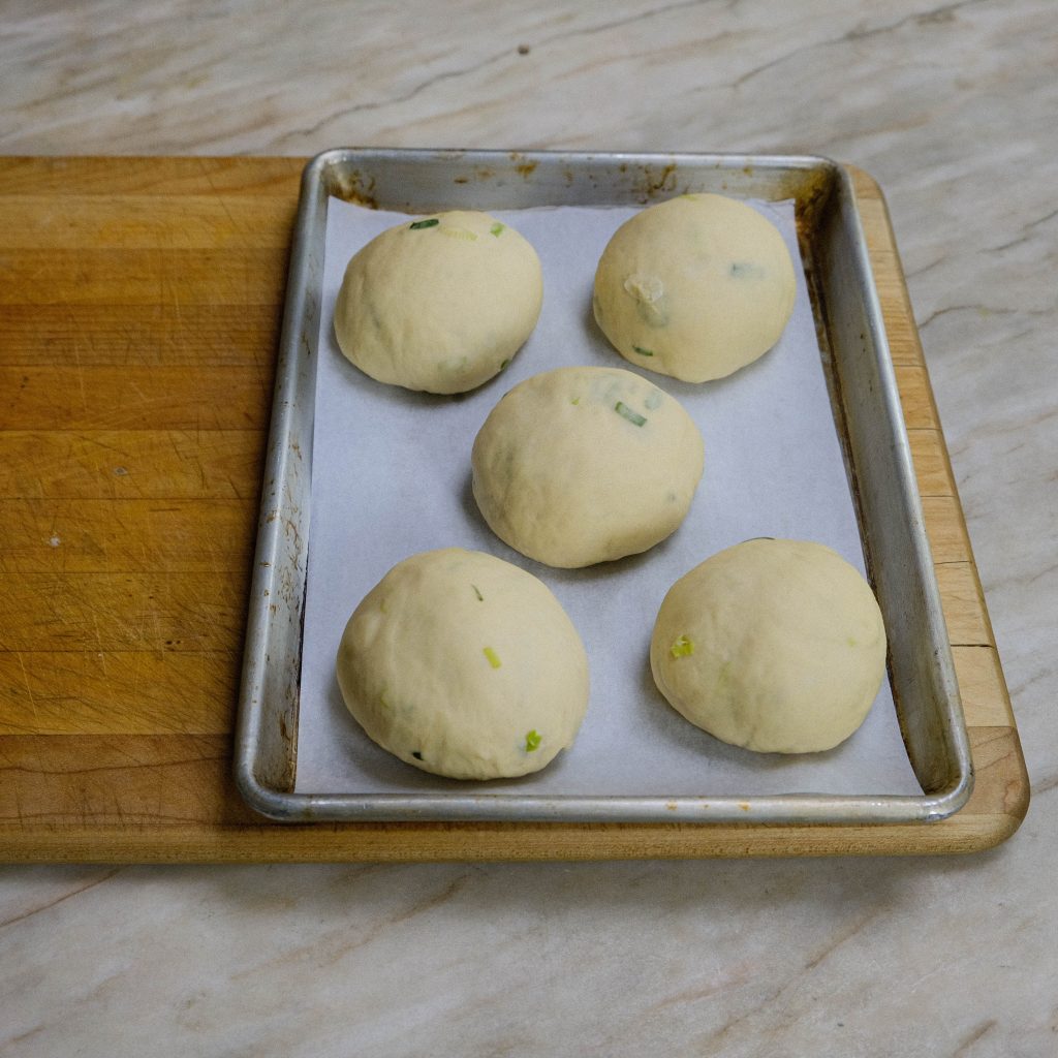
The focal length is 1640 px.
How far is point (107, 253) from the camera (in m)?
0.68
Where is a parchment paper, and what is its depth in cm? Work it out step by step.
Location: (613, 601)
Opposite edges: (316, 414), (888, 686)
Size in pixels = √((888 − 316)² + (686 − 414)²) = 633 px
Real size ≈ 23.7 cm
Distance from the camera = focal length × real size / size in pixels = 1640 × 23.7 / 633 = 61.4 cm
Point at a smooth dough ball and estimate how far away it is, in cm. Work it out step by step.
Location: (464, 666)
Opposite edges: (349, 618), (582, 719)
Size in pixels = √((582 − 349)² + (719 − 618)²) = 254 px
Real size ≈ 8.5 cm
Distance from the camera = focal length × real size / size in pixels = 1640 × 8.5 / 254 = 54.9 cm
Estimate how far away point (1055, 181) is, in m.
0.79
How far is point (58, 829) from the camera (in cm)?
55.1
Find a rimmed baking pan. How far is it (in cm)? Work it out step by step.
Location: (853, 430)
Opposite edges: (277, 403), (928, 567)
Size in pixels = √((928 − 277)² + (567 − 403)²) = 671 px
Real size ≈ 24.8 cm
Distance from the camera = focal length × real size / size in pixels = 1640 × 24.8 / 671 = 60.6 cm
